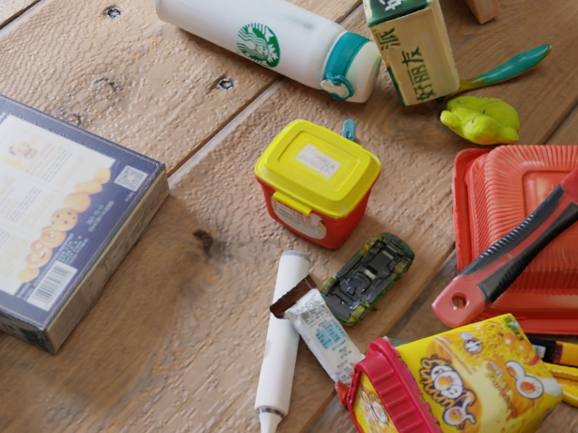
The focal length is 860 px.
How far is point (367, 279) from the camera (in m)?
0.70
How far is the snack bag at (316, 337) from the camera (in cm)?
67.9
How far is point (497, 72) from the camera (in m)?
0.83
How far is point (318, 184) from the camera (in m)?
0.69
